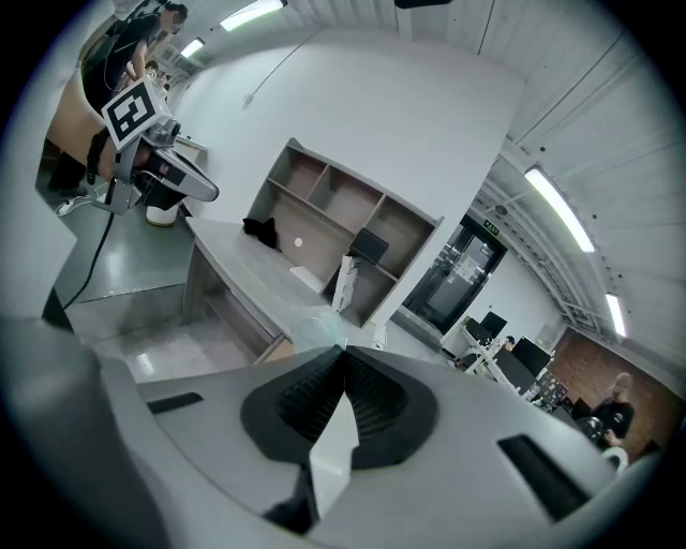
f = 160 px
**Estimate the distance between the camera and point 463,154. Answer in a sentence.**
In camera coordinates, point 463,154 has a depth of 0.64 m.

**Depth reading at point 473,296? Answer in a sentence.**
The distance from the camera to point 473,296 comes out to 3.20 m.

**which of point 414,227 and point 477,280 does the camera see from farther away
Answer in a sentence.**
From the camera's viewpoint, the farther of point 414,227 and point 477,280 is point 477,280.

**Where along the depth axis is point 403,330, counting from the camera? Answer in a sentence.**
From the look of it, point 403,330 is 3.31 m from the camera.

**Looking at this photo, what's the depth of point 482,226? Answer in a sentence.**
From where the picture was taken, point 482,226 is about 2.92 m away.

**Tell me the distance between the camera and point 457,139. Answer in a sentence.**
From the lens, point 457,139 is about 0.63 m away.

